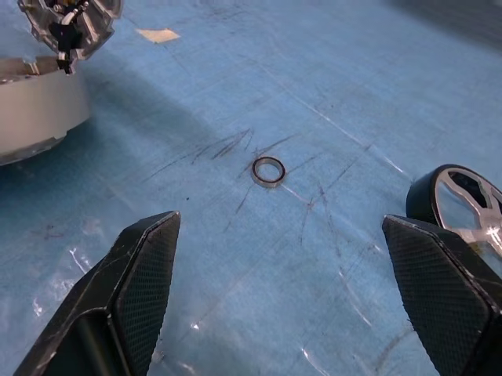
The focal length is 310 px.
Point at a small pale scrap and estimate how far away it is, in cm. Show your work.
Position in the image: (162, 35)
Edges: (144, 36), (179, 35)
Apparent span = √((179 − 144)² + (36 − 35)²) = 35 px
Real span ≈ 2.9 cm
Distance from the camera = focal length × real span / apparent span = 310 × 2.9 / 35 = 25.7 cm
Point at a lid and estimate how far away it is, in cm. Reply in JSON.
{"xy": [95, 23], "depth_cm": 14.0}
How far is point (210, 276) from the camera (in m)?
0.14
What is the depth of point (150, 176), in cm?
16.9
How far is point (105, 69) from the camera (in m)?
0.22
